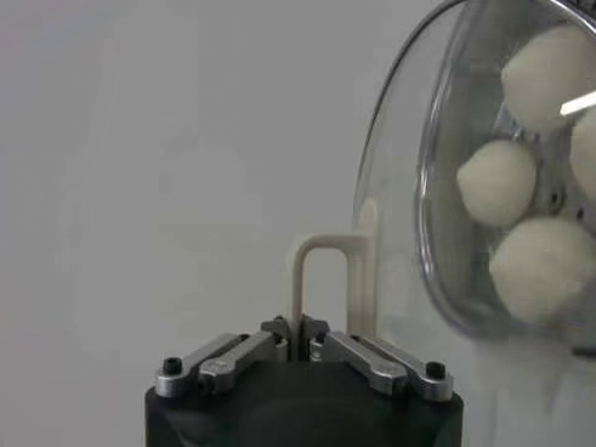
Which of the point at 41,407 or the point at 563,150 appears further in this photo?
the point at 41,407

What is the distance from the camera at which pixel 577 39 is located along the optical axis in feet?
0.93

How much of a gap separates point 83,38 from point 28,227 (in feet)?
0.94

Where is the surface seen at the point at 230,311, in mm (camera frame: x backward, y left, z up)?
(-568, 98, -126)

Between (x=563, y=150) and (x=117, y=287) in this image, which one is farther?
(x=117, y=287)

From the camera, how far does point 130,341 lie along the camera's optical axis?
1.812 feet

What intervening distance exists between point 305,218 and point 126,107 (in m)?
0.31

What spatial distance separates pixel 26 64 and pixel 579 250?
0.69m

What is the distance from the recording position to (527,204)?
1.062 ft

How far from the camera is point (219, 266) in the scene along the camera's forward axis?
57.2 cm

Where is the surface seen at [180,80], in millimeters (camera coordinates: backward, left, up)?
(-583, 175, 211)

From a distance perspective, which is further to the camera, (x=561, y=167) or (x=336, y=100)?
(x=336, y=100)

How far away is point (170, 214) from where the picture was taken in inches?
22.48

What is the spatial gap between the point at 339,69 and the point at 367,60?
46mm

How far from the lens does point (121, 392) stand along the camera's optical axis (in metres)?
0.55

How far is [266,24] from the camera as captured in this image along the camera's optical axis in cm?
60.3

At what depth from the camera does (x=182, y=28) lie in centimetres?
58.7

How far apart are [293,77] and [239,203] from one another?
8.11 inches

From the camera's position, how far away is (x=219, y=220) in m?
0.58

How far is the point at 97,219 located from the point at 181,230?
120 mm

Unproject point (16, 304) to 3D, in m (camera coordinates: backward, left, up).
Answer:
(-0.537, 0.397, -0.114)
